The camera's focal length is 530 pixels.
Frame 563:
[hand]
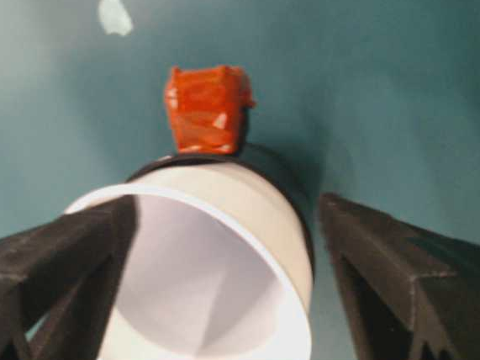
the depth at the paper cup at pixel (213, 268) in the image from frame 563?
approx. 19.4 centimeters
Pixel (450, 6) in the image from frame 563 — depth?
approx. 20.6 centimeters
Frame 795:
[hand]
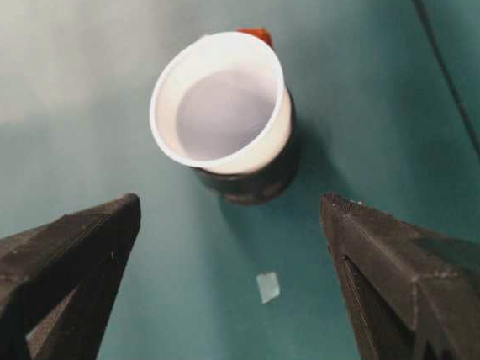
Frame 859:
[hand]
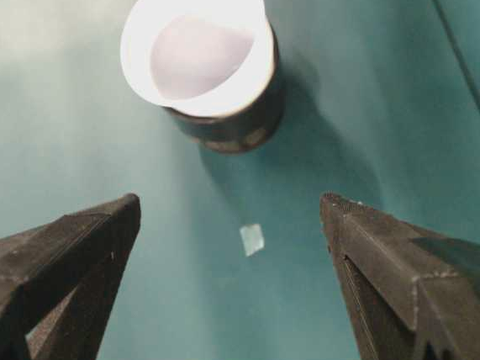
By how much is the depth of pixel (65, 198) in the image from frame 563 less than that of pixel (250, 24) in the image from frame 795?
15.7 centimeters
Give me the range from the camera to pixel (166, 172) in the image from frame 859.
approx. 33.6 centimeters
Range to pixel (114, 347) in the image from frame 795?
approx. 33.5 centimeters
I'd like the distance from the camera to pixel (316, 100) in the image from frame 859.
approx. 33.2 centimeters
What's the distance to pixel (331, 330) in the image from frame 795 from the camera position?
approx. 31.3 centimeters
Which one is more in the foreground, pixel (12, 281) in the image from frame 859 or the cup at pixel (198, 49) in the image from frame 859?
pixel (12, 281) in the image from frame 859
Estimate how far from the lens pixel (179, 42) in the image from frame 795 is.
approx. 40.4 centimeters
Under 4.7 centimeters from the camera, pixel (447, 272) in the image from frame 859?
nope
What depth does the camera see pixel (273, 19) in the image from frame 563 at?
approx. 21.5 centimeters
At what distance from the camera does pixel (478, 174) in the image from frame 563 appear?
approx. 21.6 centimeters
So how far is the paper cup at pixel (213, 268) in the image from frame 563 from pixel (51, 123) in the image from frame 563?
approx. 10.2 centimeters
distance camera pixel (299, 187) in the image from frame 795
approx. 34.8 centimeters
